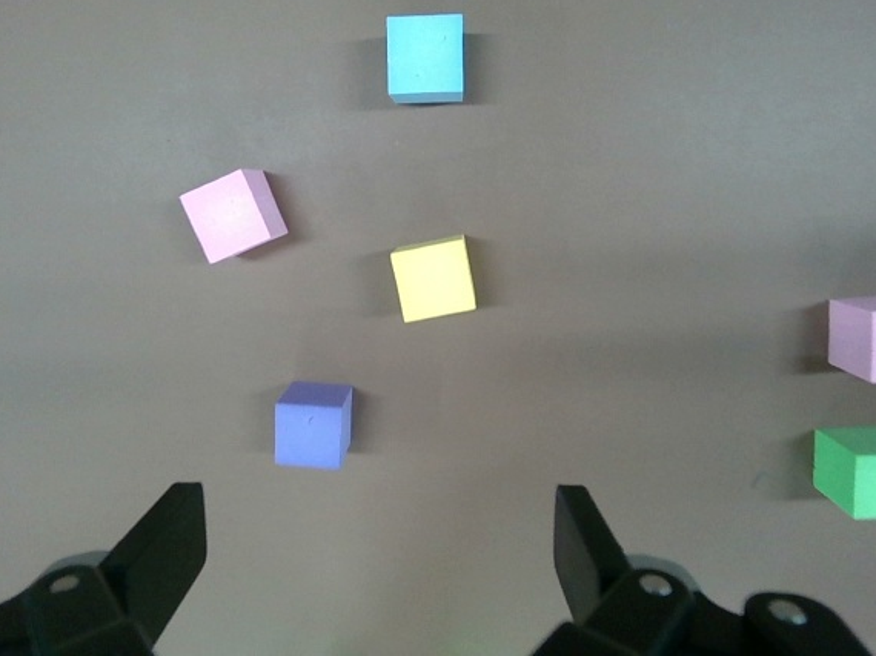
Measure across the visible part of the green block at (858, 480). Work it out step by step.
Actual span: about 8.2 cm
Edge pixels: (858, 427), (858, 518)
Apparent span = 518 - 427 = 91 px
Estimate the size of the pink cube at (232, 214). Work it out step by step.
Actual span: about 7.5 cm
Edge pixels: (193, 231), (272, 197)
Apparent span = sqrt((272 - 193)^2 + (231 - 197)^2) = 86 px
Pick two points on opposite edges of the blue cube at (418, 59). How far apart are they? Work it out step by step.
Actual span: about 6.0 cm
Edge pixels: (387, 60), (462, 58)
Apparent span = sqrt((462 - 387)^2 + (60 - 58)^2) = 75 px
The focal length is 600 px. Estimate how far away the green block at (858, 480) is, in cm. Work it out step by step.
Depth = focal length * actual span / apparent span = 600 * 8.2 / 91 = 54.1 cm
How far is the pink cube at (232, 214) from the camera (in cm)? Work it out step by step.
Depth = focal length * actual span / apparent span = 600 * 7.5 / 86 = 52.3 cm
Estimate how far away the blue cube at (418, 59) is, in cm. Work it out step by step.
Depth = focal length * actual span / apparent span = 600 * 6.0 / 75 = 48.0 cm
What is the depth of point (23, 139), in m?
0.563
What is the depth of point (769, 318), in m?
0.552
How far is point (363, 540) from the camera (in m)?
0.617
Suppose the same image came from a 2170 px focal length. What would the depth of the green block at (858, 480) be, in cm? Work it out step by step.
Depth = focal length * actual span / apparent span = 2170 * 8.2 / 91 = 195.5 cm
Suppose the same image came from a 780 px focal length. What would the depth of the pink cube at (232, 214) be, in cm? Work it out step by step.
Depth = focal length * actual span / apparent span = 780 * 7.5 / 86 = 68.0 cm
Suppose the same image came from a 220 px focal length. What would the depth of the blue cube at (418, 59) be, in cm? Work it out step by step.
Depth = focal length * actual span / apparent span = 220 * 6.0 / 75 = 17.6 cm
